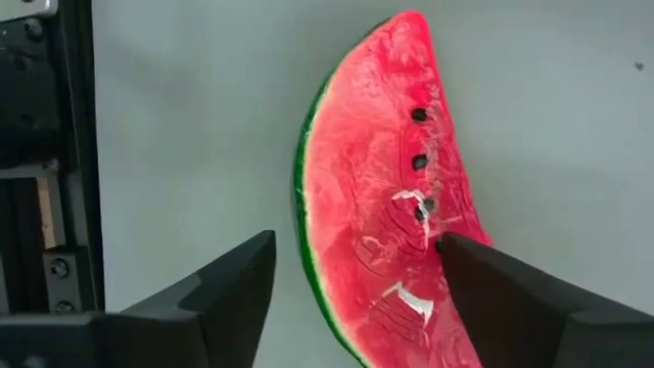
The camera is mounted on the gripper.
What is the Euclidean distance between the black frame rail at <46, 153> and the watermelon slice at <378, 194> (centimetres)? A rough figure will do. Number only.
15
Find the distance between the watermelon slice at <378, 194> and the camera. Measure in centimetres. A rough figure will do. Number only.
10
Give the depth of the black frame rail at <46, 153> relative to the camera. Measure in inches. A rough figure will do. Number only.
6
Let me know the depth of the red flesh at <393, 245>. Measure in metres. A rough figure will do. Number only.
0.10
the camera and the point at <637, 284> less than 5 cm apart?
No.
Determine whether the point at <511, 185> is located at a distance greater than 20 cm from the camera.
No.
